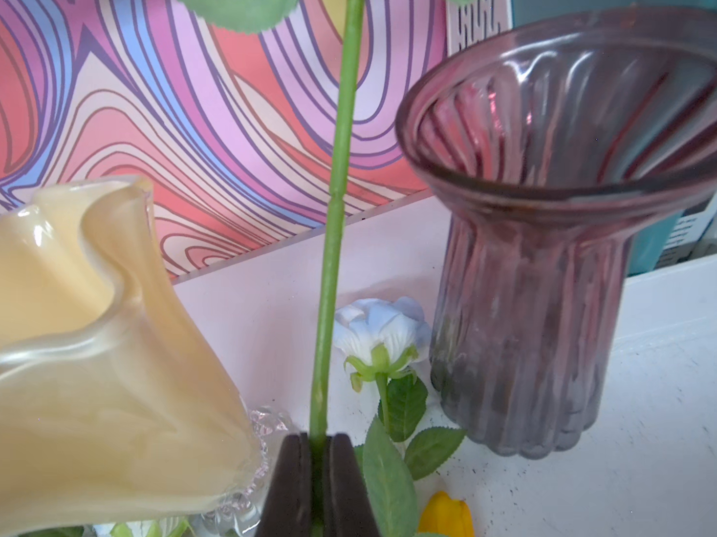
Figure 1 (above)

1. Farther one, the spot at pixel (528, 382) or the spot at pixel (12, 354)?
That would be the spot at pixel (528, 382).
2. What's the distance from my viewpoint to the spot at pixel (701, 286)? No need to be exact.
212 millimetres or so.
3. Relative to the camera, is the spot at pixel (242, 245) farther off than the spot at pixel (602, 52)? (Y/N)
Y
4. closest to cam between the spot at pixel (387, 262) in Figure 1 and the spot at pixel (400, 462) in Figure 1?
I'd say the spot at pixel (400, 462) in Figure 1.
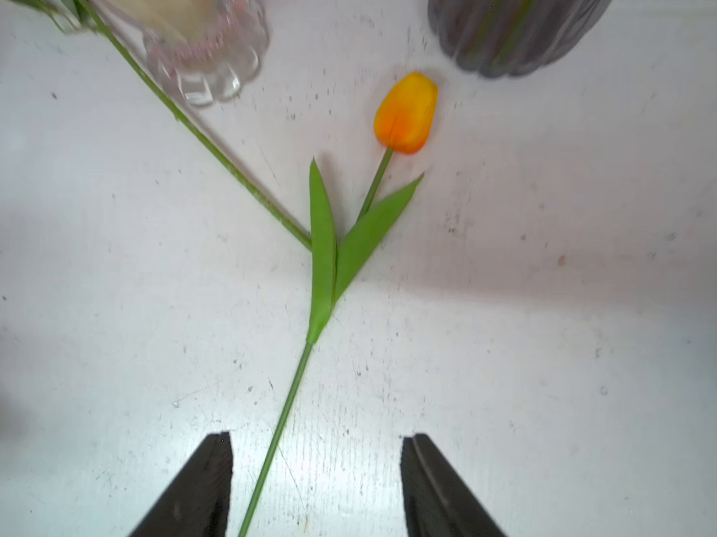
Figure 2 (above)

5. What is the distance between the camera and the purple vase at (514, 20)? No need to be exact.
The depth is 189 millimetres.
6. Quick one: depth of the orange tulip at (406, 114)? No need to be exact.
About 204 millimetres.
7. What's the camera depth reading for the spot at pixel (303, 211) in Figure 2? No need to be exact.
About 230 millimetres.
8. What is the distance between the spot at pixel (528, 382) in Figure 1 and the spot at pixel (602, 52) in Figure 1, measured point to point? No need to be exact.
roughly 135 millimetres
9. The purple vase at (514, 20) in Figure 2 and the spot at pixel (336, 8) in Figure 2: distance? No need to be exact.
124 millimetres or so.
